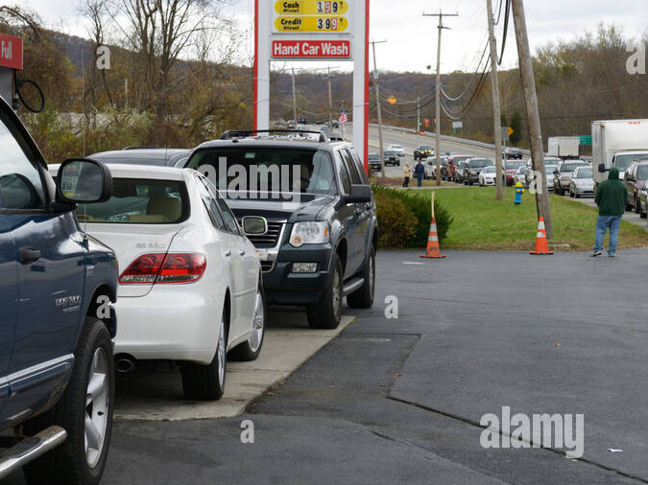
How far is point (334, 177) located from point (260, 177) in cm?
83

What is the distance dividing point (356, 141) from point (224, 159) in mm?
13400

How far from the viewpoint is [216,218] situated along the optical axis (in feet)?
33.3

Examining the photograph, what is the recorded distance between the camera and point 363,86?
88.6 ft

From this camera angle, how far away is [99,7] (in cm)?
5467

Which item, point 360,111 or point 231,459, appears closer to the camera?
point 231,459

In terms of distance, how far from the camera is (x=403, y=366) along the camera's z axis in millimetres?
11650

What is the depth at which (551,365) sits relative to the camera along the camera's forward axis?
461 inches

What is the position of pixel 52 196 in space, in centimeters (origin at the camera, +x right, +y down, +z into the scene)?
(-129, -22, 624)

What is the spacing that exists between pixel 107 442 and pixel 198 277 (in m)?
2.27

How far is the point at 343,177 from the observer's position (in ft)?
49.3

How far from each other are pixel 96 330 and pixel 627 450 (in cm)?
347

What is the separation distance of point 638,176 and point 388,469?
3930 centimetres

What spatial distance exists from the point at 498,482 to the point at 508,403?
2.53 metres

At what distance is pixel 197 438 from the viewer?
327 inches

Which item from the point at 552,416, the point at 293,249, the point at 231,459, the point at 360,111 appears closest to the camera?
the point at 231,459

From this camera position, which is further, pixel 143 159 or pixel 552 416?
pixel 143 159

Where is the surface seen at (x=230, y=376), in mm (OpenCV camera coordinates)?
(-771, 1108, 10932)

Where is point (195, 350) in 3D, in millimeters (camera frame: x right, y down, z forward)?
(-873, 733, 8958)

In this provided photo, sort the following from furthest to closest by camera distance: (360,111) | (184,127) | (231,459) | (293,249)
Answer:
1. (184,127)
2. (360,111)
3. (293,249)
4. (231,459)

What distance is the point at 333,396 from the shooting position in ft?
33.0

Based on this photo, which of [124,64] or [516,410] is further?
[124,64]

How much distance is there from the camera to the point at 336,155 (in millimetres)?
15147
